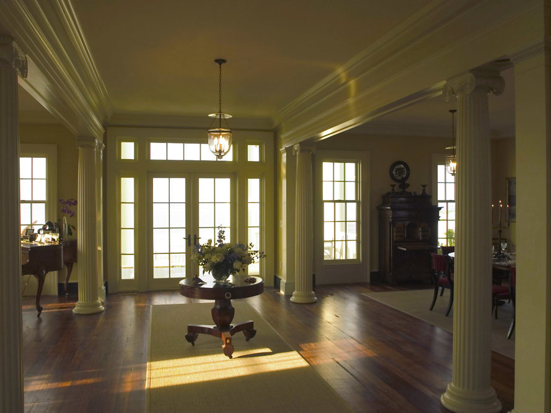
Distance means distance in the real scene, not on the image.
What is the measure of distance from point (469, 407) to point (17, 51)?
395 cm

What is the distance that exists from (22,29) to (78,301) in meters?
4.84

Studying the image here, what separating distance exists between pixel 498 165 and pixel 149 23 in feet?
26.9

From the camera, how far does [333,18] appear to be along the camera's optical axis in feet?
13.2

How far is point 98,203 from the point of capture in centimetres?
741

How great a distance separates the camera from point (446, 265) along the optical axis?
6.57 metres

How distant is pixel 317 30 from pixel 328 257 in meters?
5.59

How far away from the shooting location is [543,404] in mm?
2952

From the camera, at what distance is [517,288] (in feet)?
10.5

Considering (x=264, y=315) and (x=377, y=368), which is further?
(x=264, y=315)

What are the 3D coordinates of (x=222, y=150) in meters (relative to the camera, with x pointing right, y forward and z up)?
(-0.62, 5.66, 0.66)

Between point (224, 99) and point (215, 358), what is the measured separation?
12.8 ft

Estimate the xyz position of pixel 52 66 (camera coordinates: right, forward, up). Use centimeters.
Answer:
(-179, 384, 112)

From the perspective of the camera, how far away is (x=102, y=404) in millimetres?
3734

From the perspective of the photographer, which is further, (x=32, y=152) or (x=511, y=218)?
(x=511, y=218)

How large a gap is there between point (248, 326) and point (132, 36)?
327cm

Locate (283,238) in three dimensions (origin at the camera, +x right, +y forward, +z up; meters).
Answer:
(0.14, 8.33, -0.55)

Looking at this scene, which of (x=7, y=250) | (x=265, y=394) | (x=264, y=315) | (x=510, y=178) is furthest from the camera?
(x=510, y=178)

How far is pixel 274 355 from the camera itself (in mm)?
4945

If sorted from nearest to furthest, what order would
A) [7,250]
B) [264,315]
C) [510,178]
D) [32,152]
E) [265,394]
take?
[7,250] < [265,394] < [264,315] < [32,152] < [510,178]

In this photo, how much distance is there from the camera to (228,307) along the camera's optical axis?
534cm

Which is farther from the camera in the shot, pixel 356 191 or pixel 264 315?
pixel 356 191

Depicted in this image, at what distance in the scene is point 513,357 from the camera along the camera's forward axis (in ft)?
15.9
